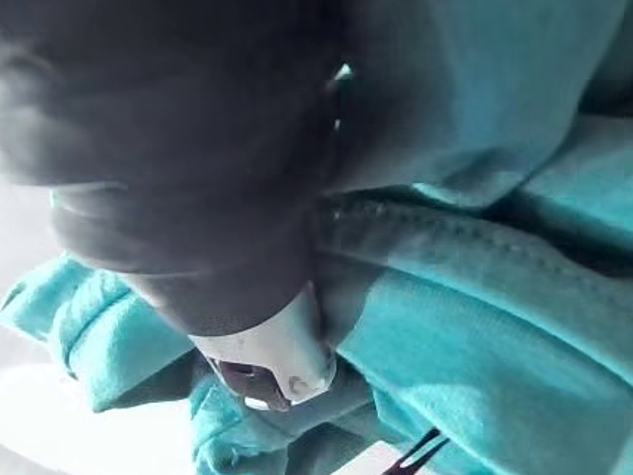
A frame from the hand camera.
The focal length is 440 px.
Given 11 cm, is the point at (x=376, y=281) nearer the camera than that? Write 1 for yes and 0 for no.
1
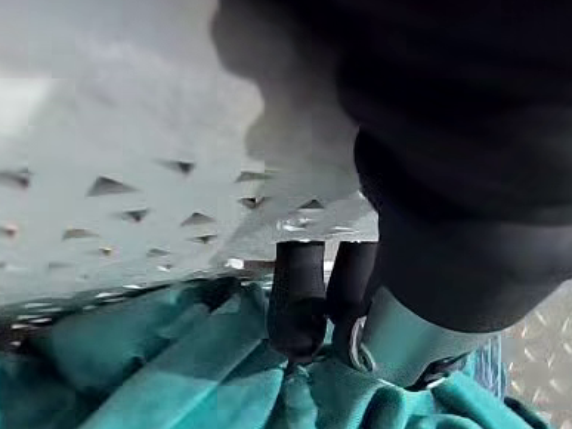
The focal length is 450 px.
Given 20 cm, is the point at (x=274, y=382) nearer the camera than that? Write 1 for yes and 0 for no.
1
